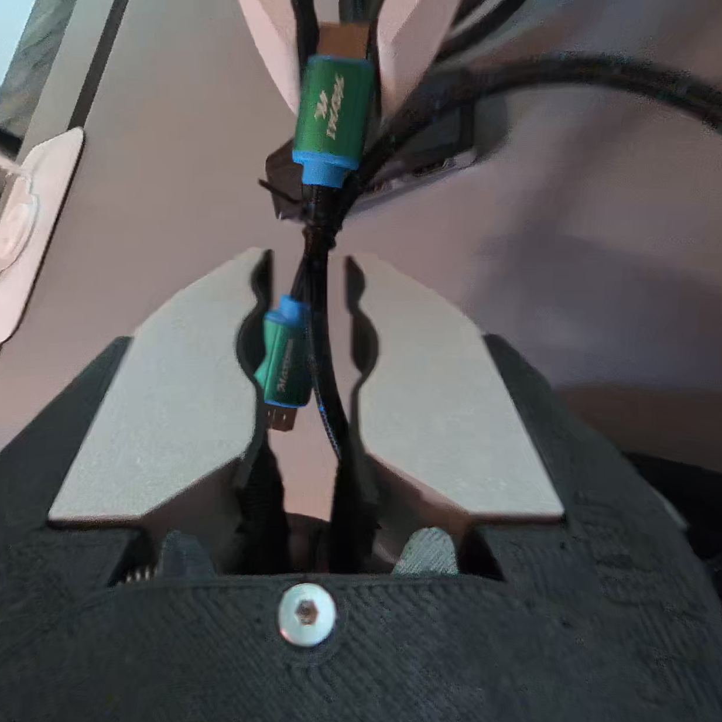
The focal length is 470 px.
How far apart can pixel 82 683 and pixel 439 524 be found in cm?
4.4

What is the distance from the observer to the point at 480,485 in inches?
2.83

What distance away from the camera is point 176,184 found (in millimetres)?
307

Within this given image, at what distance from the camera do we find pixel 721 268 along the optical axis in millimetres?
141

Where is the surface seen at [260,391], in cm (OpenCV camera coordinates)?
(-1.8, 0.5, 8.2)

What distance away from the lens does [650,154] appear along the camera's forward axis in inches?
6.05

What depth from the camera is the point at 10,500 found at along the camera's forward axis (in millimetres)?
63

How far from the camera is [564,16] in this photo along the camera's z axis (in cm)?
17.5

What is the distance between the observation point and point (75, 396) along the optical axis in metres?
0.078

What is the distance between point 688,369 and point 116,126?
0.451 meters

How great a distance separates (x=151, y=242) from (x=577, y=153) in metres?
0.266

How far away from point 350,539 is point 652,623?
129 mm

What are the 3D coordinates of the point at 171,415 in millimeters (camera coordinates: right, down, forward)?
(-32, 8, 76)

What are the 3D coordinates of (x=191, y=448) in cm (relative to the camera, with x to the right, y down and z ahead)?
(-2.7, 1.3, 7.2)

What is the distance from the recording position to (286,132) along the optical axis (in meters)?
0.253

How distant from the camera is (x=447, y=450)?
76mm
